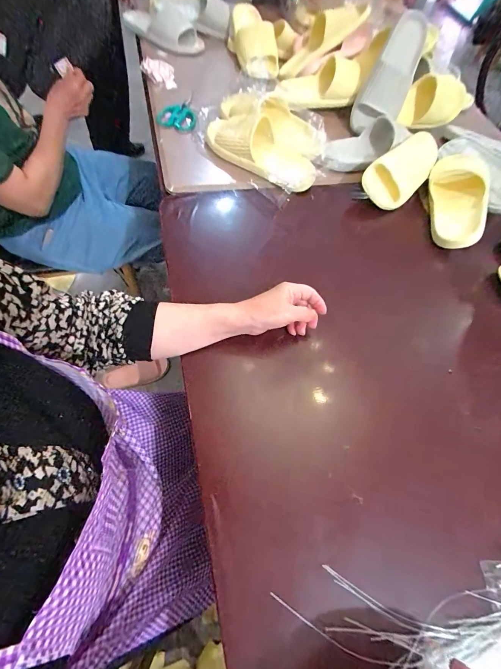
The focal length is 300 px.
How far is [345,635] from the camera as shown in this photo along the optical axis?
12.54 inches

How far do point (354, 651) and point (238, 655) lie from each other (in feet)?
0.388

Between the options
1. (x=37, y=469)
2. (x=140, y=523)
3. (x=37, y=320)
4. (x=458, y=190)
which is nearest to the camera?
(x=37, y=469)

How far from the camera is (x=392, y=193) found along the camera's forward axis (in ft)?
2.022

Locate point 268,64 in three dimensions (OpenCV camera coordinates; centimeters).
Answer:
(4.8, -72.5, 79.8)

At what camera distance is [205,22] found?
0.915 m

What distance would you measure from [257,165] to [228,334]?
41.3 cm

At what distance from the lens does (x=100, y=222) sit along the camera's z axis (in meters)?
0.900

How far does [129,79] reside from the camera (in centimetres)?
150.8

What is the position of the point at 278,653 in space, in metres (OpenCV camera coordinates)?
(0.028, 0.322, 0.311)

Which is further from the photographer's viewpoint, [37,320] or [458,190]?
[458,190]

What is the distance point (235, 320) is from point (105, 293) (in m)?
0.173

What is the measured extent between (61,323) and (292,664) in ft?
1.401

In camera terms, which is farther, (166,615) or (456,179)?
(456,179)

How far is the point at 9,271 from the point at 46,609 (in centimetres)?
27.5

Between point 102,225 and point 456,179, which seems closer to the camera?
point 456,179

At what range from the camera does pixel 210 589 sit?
1.631 feet

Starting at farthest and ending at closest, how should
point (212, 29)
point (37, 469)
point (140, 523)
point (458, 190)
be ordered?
point (212, 29)
point (458, 190)
point (140, 523)
point (37, 469)

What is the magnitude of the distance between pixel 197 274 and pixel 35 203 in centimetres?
45.7

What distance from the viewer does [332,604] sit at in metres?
0.329

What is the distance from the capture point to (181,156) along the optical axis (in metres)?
0.702

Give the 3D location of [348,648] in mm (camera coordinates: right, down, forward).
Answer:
(99, 318, 314)

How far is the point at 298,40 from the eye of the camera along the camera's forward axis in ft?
2.757
